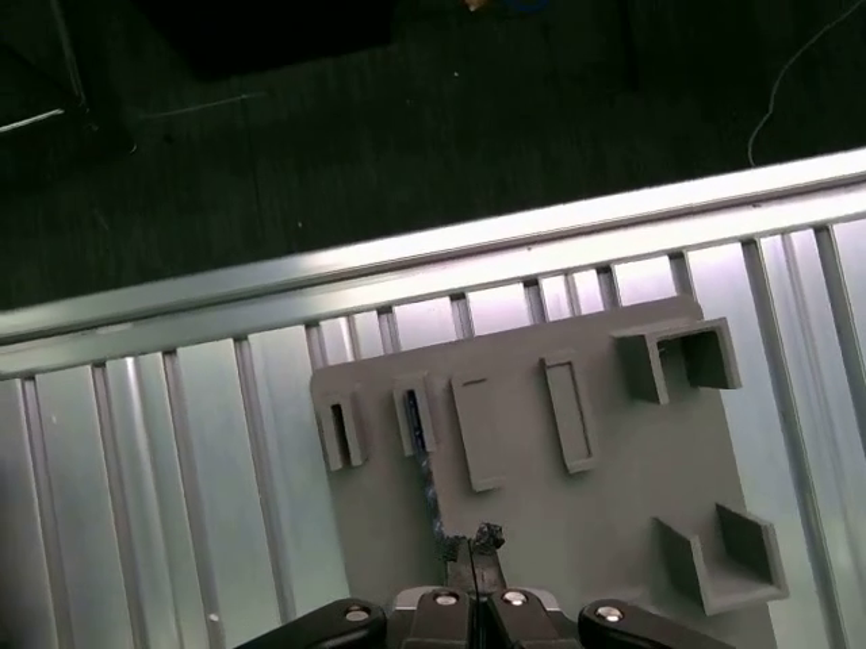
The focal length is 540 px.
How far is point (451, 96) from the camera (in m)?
1.116
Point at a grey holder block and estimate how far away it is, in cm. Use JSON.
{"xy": [725, 575], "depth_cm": 25.0}
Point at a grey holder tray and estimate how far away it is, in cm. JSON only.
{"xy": [575, 433], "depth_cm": 26.5}
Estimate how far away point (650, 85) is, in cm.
111.6
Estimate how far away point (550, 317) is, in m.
0.283
